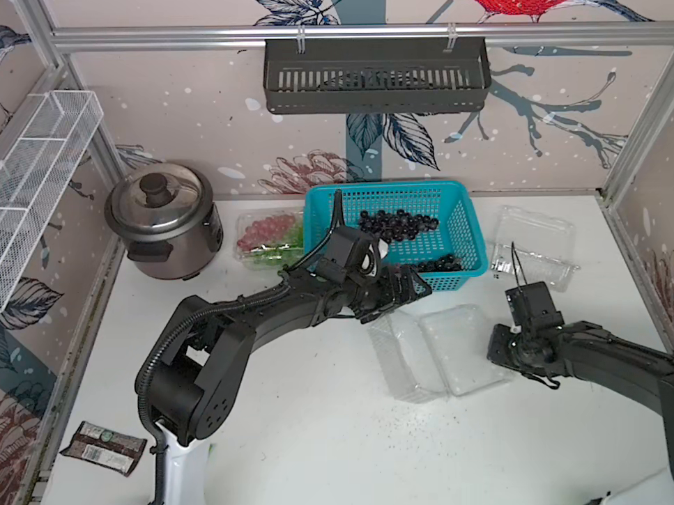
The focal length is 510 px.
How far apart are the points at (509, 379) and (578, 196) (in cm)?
54.3
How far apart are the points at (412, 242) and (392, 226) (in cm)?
6.9
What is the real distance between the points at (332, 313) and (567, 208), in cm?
74.8
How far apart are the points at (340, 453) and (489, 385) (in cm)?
30.4
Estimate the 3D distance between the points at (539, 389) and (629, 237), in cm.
62.5
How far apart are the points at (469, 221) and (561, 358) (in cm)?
42.8
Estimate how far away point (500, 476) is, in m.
0.829
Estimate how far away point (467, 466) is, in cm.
84.1
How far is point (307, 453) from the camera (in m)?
0.854
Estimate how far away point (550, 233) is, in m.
1.168
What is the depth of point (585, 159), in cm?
121.0
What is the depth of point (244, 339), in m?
0.521
